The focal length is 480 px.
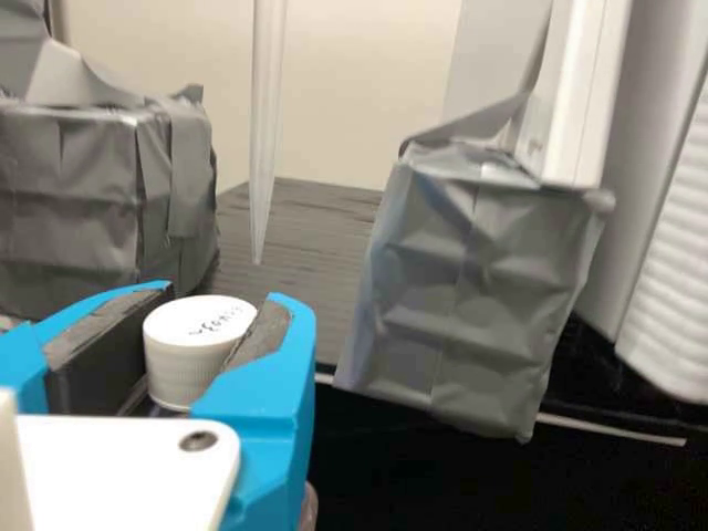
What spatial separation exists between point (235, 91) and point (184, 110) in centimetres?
56.3

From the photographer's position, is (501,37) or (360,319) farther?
(501,37)

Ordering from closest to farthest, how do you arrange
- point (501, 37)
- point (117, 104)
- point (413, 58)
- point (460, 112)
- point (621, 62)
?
point (621, 62) → point (117, 104) → point (501, 37) → point (460, 112) → point (413, 58)

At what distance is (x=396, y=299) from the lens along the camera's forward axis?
20.8 centimetres

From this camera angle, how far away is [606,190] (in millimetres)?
183

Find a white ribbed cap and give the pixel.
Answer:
[197,349]

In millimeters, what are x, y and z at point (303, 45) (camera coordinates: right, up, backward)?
(-79, 352, -775)

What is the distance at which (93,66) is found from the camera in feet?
0.910

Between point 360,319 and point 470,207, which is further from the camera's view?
point 360,319

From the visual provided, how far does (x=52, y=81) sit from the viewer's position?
0.260m

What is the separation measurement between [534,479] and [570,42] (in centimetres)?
21.0

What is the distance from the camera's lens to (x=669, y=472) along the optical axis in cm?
24.7

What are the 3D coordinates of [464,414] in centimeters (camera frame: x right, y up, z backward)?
(5.1, -6.8, -22.2)

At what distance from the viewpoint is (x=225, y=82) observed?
31.80 inches

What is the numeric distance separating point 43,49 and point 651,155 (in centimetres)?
29.6

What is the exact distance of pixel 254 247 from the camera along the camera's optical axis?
203mm

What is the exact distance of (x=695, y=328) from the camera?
177mm

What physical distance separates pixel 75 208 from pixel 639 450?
305 mm
